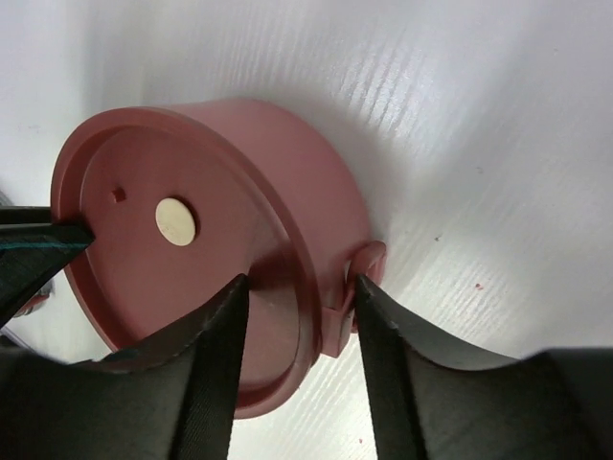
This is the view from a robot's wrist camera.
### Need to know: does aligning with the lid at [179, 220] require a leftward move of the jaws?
Yes.

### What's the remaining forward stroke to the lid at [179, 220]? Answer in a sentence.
Depth-wise, along the approach, the lid at [179, 220] lies in front of the fingers by 2.1 centimeters.

